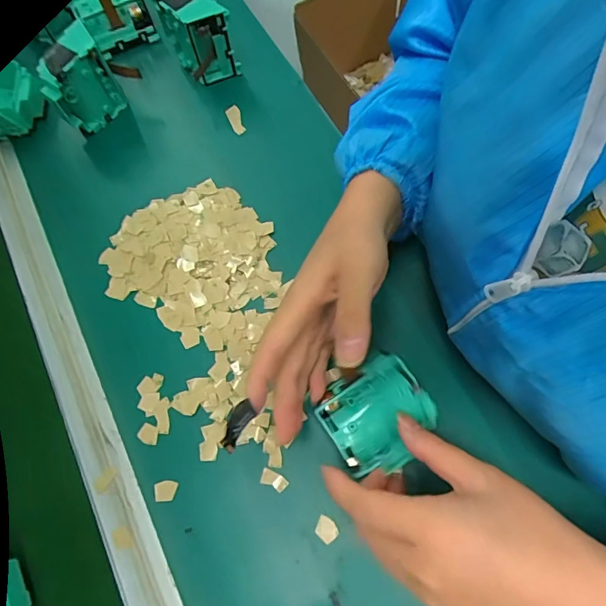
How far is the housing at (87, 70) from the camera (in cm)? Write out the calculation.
Endpoints: (51, 44), (106, 125)
Real size ≈ 9.1 cm
Size in pixels = √((106 - 51)² + (125 - 44)²) = 98 px
Focal length ≈ 450 px
Depth = focal length × real size / size in pixels = 450 × 9.1 / 98 = 41.8 cm
